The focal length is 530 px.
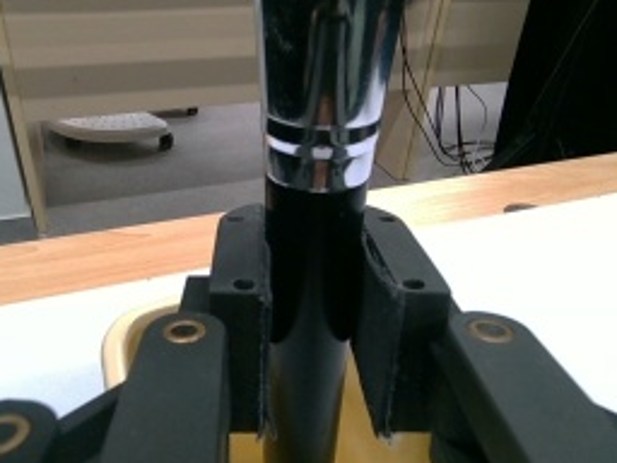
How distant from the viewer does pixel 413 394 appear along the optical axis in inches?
3.27

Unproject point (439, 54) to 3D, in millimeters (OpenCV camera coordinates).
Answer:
(393, -538, 1620)

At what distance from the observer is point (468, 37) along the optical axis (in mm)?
1627

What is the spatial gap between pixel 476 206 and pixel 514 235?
7.7cm

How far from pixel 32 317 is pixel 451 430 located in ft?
0.95

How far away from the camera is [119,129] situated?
170.7cm

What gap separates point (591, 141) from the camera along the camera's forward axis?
1526 mm

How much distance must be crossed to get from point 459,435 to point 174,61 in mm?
1345

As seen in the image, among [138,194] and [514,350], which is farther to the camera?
[138,194]

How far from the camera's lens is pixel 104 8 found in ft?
3.75

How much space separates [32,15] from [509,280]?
1154mm

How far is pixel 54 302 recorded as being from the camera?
30.8 cm

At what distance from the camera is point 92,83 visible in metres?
1.23

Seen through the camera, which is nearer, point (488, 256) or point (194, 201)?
point (488, 256)

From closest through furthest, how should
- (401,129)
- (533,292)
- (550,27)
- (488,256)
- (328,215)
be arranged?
(328,215) → (533,292) → (488,256) → (550,27) → (401,129)

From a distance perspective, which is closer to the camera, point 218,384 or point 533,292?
point 218,384

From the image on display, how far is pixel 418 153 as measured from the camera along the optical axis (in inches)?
71.18

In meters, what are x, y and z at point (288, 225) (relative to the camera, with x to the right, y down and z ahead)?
(-0.004, -0.001, 0.088)

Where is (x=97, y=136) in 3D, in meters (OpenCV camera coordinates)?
(-0.714, -0.322, 1.698)

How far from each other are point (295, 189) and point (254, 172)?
1.68 m

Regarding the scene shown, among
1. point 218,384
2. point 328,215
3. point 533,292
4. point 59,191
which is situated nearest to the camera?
point 218,384

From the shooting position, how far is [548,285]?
1.231 ft

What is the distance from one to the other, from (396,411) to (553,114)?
5.077ft
